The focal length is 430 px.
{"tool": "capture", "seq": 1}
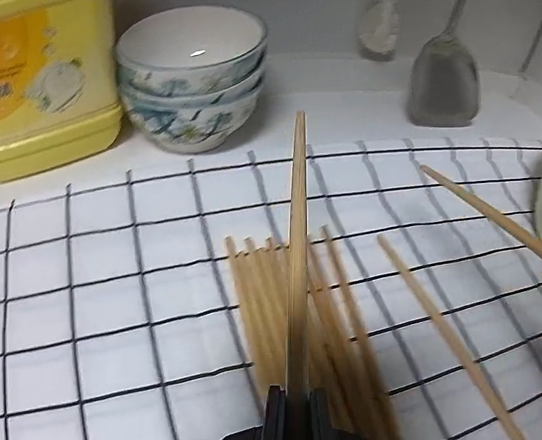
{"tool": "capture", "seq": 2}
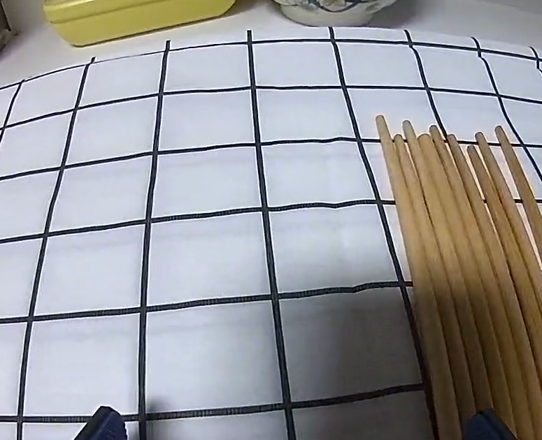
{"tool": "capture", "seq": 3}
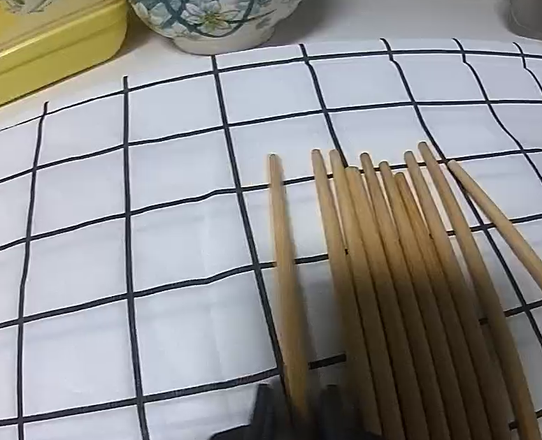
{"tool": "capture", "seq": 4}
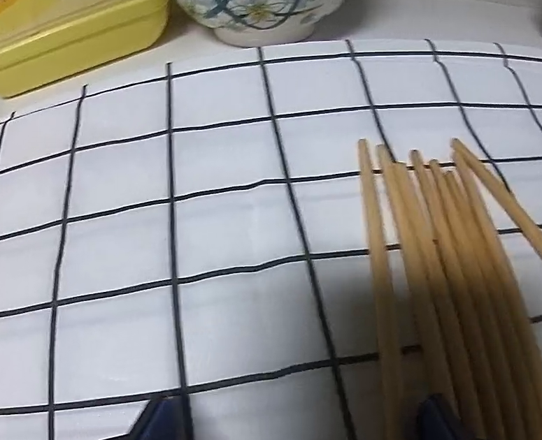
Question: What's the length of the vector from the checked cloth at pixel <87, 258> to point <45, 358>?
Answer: ~4.1 centimeters

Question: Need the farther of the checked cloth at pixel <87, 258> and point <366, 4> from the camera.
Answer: point <366, 4>

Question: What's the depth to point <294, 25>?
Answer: ~22.8 centimeters

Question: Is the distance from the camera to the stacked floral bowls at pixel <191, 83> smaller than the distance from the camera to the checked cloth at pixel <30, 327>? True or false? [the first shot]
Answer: false

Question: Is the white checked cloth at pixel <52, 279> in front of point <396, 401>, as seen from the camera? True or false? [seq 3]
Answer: false

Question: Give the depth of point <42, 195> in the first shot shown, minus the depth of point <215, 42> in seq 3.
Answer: 5.5 centimeters

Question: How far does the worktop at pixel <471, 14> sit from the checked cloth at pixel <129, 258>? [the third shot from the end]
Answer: ~33.7 centimeters

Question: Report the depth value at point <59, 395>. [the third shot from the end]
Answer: ~12.5 centimeters

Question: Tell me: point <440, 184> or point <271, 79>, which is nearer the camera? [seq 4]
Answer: point <440, 184>

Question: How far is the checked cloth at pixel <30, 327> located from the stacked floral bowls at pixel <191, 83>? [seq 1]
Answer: ~19.1 centimeters

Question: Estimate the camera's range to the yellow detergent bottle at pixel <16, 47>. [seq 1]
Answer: ~24.5 centimeters

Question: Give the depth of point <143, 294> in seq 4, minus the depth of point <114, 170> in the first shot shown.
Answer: -19.7 centimeters

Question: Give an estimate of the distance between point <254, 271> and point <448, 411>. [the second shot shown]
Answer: ~8.4 centimeters

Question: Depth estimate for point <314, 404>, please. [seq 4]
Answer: ~11.5 centimeters

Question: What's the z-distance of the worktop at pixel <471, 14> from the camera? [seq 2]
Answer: ~31.4 centimeters

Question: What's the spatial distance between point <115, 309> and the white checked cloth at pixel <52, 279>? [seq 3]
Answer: ~3.3 centimeters

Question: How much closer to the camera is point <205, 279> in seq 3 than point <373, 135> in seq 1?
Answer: 26.3 centimeters

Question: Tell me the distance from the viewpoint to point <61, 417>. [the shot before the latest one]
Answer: ~11.9 centimeters

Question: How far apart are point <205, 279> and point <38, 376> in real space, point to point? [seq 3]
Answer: ~7.1 centimeters

